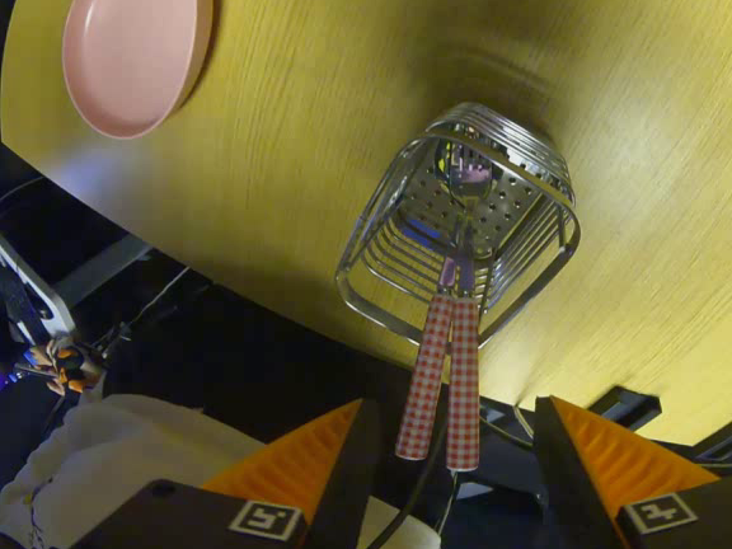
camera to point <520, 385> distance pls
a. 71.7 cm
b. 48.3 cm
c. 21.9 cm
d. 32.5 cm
d
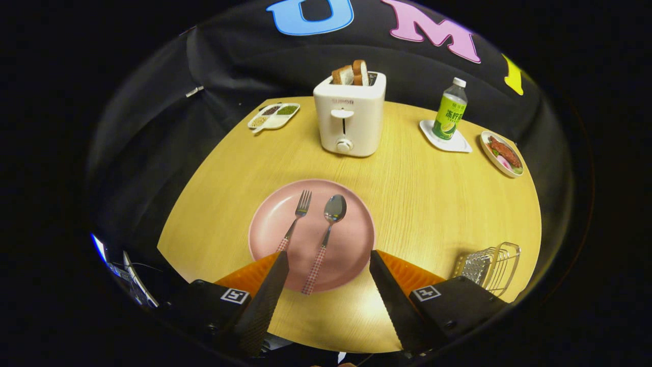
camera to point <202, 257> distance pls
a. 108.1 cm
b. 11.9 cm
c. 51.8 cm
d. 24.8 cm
d
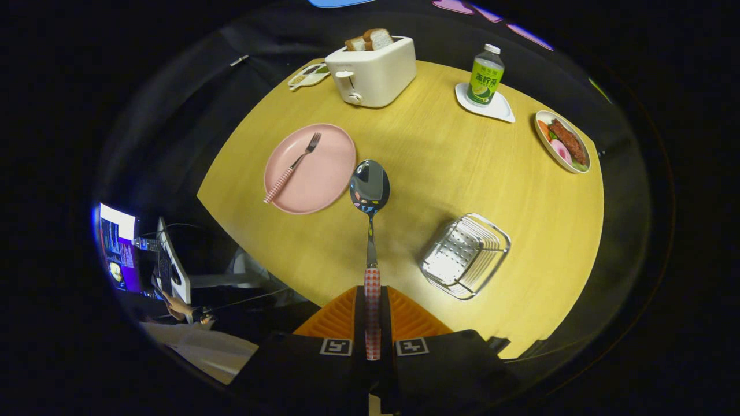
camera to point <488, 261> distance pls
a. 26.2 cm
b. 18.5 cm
a
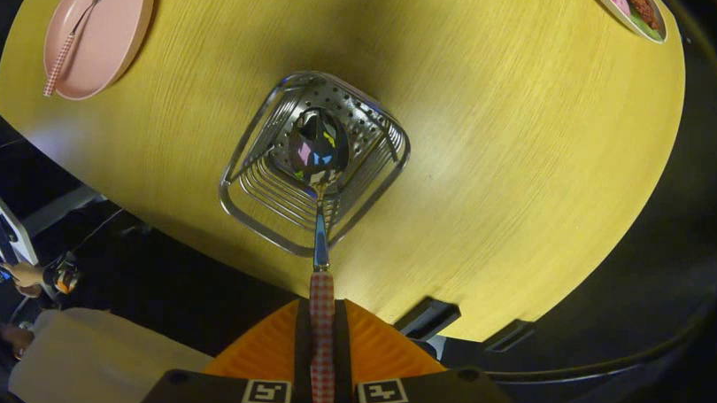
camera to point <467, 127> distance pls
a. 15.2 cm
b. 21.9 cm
b
